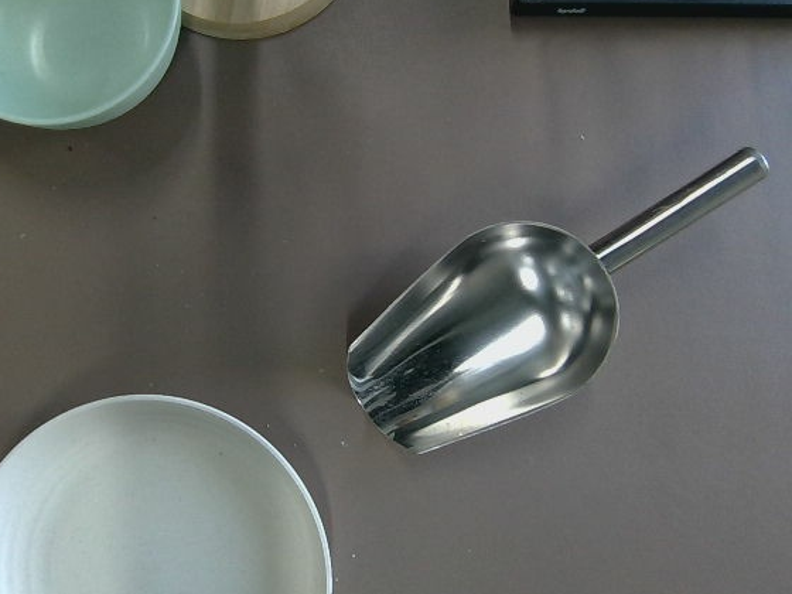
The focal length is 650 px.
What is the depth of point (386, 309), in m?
0.358
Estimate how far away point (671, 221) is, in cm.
33.6
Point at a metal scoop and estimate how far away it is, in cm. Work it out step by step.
Pixel: (487, 334)
Edges: (513, 222), (612, 342)
Size in pixels = sqrt((612 - 513)**2 + (342 - 222)**2) = 156 px
Actual size ~ 8.0 cm
Depth = focal length * actual size / size in pixels = 650 * 8.0 / 156 = 33.3 cm
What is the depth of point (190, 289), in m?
0.383
